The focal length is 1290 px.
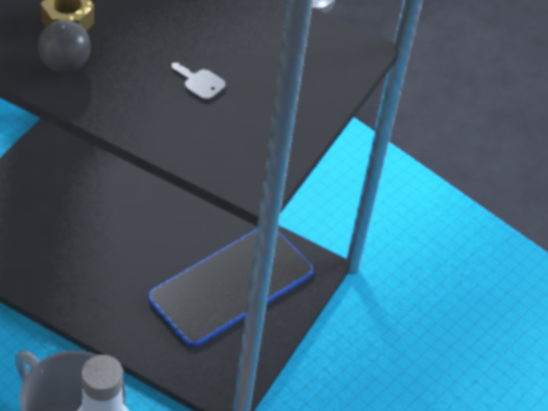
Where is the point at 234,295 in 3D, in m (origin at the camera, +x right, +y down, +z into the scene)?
(-0.039, 0.090, 1.284)

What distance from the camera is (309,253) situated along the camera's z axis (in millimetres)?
1339

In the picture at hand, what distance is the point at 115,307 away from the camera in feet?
4.168

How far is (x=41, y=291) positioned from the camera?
4.180ft

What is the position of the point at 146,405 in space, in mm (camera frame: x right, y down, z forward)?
(-120, 189, 1217)

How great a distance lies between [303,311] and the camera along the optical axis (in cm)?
129.0

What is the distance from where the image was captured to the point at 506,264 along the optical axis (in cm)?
137.0

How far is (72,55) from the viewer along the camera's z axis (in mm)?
1022

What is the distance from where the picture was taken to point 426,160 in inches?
104.66

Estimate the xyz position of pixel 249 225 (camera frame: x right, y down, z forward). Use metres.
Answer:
(-0.026, 0.021, 1.355)

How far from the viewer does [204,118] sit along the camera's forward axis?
1.032m

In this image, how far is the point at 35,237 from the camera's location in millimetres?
1317
